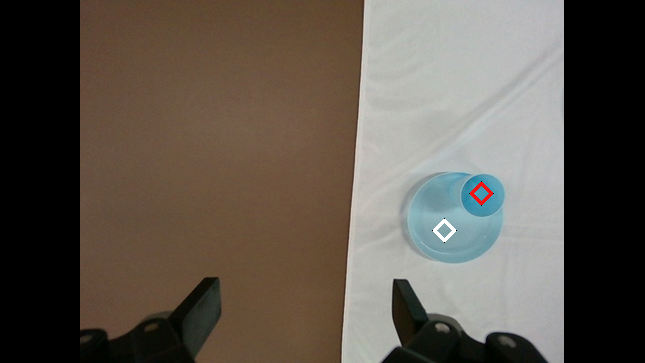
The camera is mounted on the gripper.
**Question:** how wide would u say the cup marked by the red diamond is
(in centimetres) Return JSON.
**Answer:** {"value_cm": 9.7}

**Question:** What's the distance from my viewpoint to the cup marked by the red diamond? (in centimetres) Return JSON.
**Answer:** {"value_cm": 54.2}

